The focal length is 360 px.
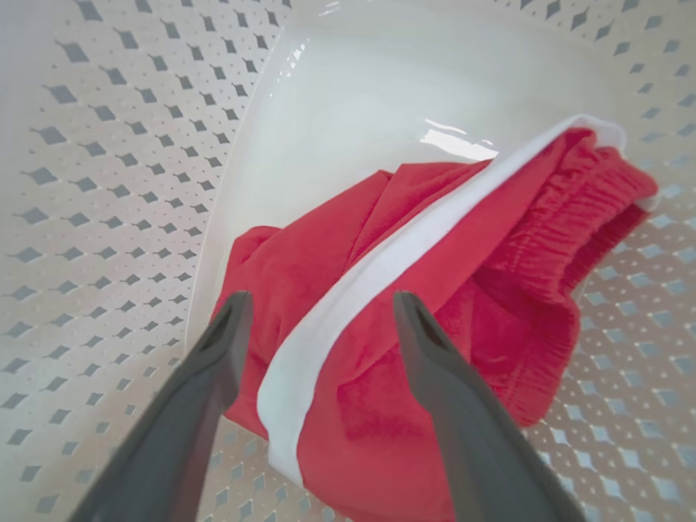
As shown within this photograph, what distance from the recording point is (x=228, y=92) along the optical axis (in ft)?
0.689

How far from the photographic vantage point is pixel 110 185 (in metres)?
0.158

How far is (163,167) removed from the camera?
187 millimetres

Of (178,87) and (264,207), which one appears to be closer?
(178,87)

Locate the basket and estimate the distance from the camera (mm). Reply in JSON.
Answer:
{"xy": [86, 218], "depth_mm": 151}

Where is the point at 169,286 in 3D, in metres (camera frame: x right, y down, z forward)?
(-0.112, 0.016, 0.216)

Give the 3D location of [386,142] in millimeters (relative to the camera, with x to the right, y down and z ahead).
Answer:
(25, -75, 228)

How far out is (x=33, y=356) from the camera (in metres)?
0.139

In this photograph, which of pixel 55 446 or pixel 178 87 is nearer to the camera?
pixel 55 446

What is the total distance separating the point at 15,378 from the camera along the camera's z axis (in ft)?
0.432

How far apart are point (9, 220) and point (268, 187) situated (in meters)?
0.139

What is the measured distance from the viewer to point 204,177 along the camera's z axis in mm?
218

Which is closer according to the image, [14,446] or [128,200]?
[14,446]

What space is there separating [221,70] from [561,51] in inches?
6.88

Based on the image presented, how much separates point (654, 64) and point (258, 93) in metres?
0.197

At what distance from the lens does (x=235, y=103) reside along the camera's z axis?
21.8 centimetres

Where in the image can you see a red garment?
(483, 239)

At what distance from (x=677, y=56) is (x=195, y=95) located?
211 millimetres

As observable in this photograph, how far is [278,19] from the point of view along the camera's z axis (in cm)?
20.3
